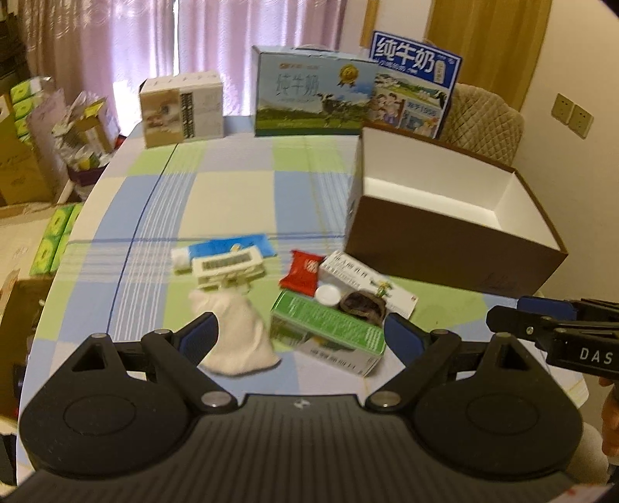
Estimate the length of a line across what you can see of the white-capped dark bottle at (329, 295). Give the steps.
Physical size ≈ 2.7 cm
Edge pixels: (317, 289), (339, 300)
Apparent size = √((339 − 317)² + (300 − 289)²) = 25 px
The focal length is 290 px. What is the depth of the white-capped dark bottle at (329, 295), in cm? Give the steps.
Depth = focal length × physical size ÷ apparent size = 290 × 2.7 ÷ 25 = 31.3 cm
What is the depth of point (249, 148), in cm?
58.3
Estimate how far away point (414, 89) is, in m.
0.601
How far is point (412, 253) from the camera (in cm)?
35.0
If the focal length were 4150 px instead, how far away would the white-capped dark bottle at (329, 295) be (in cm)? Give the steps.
Depth = focal length × physical size ÷ apparent size = 4150 × 2.7 ÷ 25 = 448.2 cm
